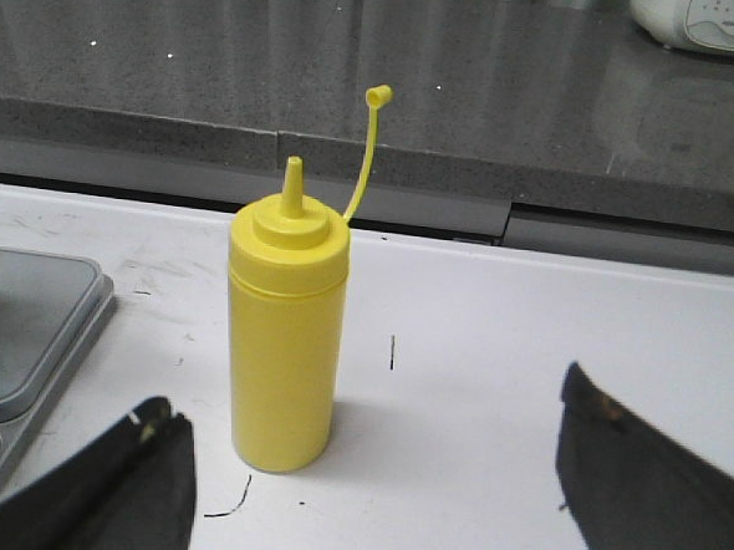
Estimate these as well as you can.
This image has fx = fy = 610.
If this photo were rotated 180 degrees, would the scale at x=37, y=306 end up right of centre? Return JSON. Answer: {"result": "yes"}
To slide the scale at x=37, y=306 to the horizontal centre of the photo, which way should it move, right or left? Return JSON. Answer: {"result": "right"}
